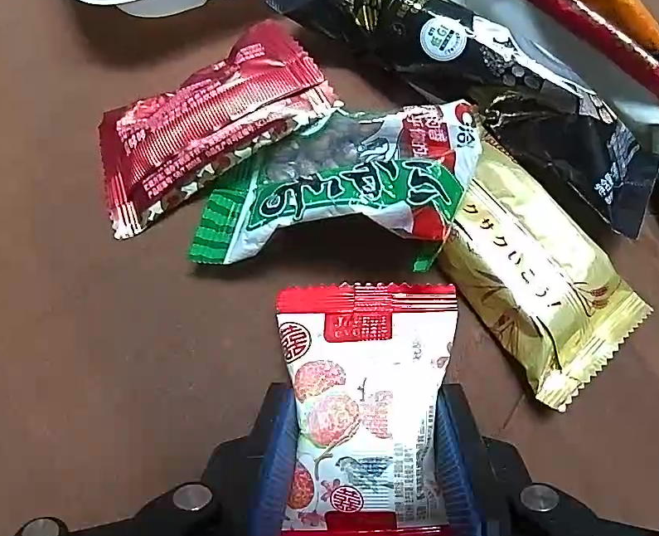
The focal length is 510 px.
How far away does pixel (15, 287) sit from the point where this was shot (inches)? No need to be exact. about 5 in
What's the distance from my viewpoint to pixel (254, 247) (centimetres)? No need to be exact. about 13 cm
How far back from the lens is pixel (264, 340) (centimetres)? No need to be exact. about 13 cm
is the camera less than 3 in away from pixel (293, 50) no
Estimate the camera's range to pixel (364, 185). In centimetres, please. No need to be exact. about 13 cm
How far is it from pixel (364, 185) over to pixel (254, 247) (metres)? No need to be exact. about 0.03 m
